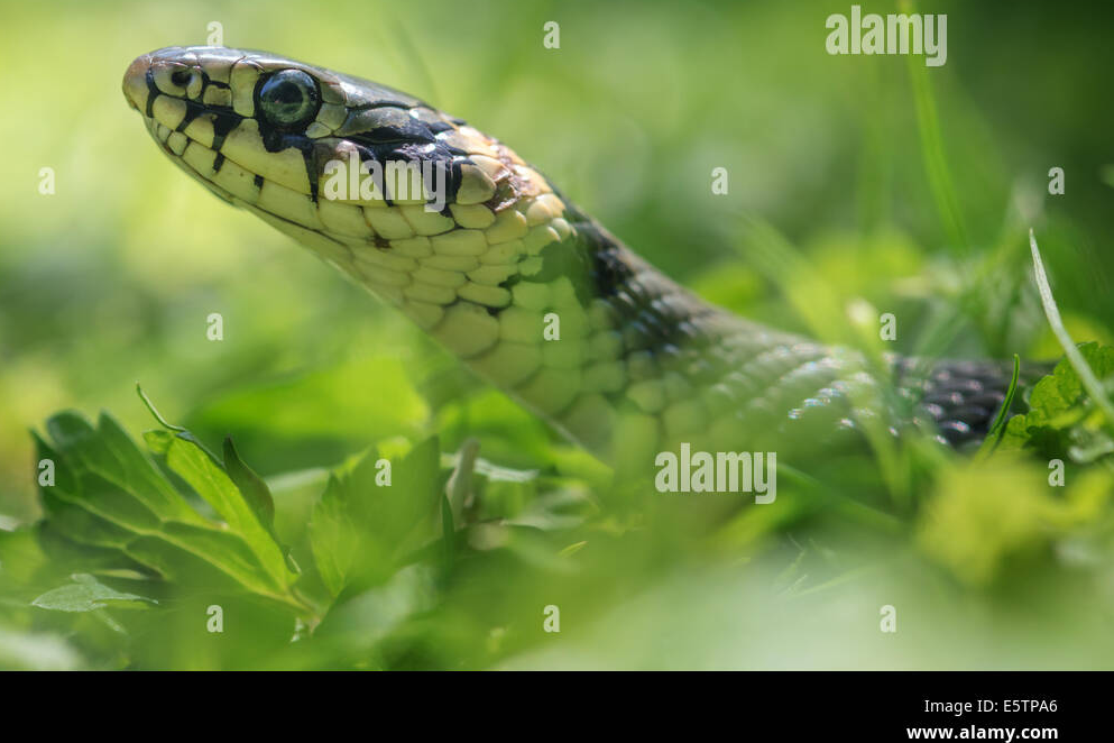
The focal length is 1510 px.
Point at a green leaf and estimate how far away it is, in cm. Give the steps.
Location: (157, 508)
Opposite edges: (35, 441), (310, 608)
Span in pixels = √((310 − 35)² + (608 − 441)²) = 322 px
Real span ≈ 2.1 cm
Distance from the camera = focal length × real span / span in pixels = 1510 × 2.1 / 322 = 9.8 cm
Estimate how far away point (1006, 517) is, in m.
0.082
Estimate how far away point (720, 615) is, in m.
0.086
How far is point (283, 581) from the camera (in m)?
0.095
